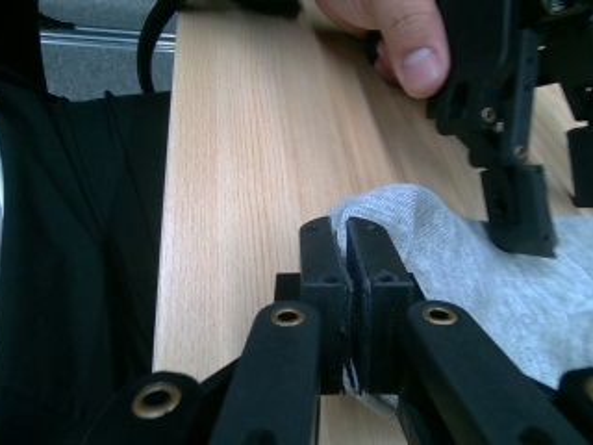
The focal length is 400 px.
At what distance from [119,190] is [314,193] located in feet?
0.426

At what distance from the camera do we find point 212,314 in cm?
14.4

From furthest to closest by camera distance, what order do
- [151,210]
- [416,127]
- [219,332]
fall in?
[151,210], [416,127], [219,332]

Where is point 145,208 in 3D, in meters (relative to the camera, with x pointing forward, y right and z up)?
(0.245, -0.091, 0.008)

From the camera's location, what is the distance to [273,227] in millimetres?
168

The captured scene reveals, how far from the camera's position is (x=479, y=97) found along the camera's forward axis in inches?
5.37

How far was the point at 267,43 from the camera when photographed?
0.237m

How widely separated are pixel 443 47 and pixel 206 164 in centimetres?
10.8

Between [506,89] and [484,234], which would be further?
[484,234]

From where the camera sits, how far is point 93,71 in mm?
1096

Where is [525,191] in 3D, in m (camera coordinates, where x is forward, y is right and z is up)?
(0.149, 0.086, 0.012)

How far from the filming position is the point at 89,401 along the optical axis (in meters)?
0.182

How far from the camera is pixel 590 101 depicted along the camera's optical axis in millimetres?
181

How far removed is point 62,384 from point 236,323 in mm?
94

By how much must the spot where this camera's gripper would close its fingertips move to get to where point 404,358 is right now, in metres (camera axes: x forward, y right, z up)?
(-0.038, 0.008, -0.019)

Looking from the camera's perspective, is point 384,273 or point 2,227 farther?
point 2,227

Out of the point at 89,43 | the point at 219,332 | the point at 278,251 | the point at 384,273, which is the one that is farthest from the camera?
the point at 89,43

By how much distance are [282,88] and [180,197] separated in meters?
0.089

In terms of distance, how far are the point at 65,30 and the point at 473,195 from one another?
133.3cm

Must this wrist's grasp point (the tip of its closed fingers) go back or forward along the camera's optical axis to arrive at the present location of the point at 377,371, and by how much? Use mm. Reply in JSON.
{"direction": "back", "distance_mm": 34}

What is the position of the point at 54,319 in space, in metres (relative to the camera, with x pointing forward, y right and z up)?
(0.185, -0.110, -0.044)

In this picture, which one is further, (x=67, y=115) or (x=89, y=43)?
(x=89, y=43)

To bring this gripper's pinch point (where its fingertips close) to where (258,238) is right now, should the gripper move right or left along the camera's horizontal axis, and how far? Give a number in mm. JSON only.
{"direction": "left", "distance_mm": 27}

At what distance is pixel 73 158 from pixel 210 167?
0.365 feet

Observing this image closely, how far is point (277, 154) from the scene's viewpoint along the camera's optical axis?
190 millimetres

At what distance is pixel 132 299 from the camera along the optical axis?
215 mm

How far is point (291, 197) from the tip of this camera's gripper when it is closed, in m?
0.070
